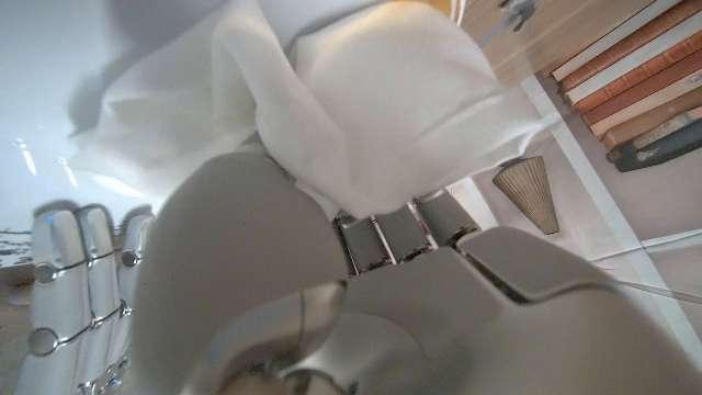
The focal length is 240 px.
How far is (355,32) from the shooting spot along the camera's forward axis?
8.4 cm

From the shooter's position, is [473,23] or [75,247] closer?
[75,247]

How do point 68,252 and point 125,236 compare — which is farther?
point 125,236

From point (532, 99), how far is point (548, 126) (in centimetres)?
4.6

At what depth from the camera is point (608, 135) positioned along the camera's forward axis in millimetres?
333

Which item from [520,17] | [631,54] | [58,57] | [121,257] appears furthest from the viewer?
[631,54]

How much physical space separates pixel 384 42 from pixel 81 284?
7.31 inches

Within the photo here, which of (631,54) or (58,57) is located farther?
(631,54)

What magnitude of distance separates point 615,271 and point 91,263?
591 millimetres

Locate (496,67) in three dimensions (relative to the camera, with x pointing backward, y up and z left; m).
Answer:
(-0.257, 0.132, -0.159)

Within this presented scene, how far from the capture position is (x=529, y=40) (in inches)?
8.90

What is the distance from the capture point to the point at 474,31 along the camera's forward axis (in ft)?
0.531

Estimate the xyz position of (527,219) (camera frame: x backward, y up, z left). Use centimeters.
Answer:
(-42.4, -2.6, -31.6)

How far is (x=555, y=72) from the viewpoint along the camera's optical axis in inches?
13.90

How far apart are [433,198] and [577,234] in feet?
1.435

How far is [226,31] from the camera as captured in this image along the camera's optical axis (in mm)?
70

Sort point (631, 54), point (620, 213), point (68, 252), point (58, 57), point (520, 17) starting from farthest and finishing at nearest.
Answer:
point (620, 213), point (631, 54), point (520, 17), point (68, 252), point (58, 57)

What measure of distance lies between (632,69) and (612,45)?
37 millimetres

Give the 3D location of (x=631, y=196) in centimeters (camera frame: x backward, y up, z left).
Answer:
(-33.3, 0.9, -39.0)

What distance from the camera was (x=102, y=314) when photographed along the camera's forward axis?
141 mm

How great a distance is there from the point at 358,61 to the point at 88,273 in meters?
0.173

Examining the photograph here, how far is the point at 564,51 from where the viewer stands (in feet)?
1.060

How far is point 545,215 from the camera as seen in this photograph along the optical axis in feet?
1.324
